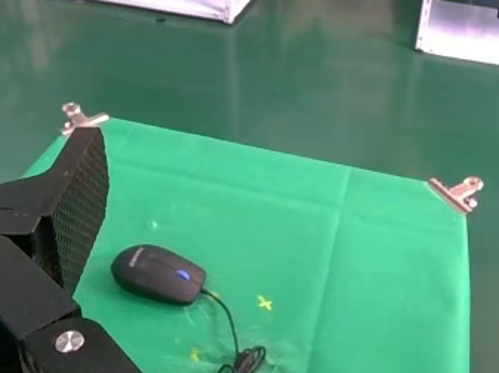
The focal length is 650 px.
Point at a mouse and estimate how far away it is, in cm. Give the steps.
Pixel: (154, 273)
Opposite edges: (115, 259), (201, 288)
Size in the image = √((201 − 115)² + (288 − 259)²) = 91 px
True size ≈ 9.9 cm
Depth = focal length × true size / size in the image = 650 × 9.9 / 91 = 70.7 cm
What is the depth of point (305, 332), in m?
0.672
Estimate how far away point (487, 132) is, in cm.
217.8
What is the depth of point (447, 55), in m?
2.577
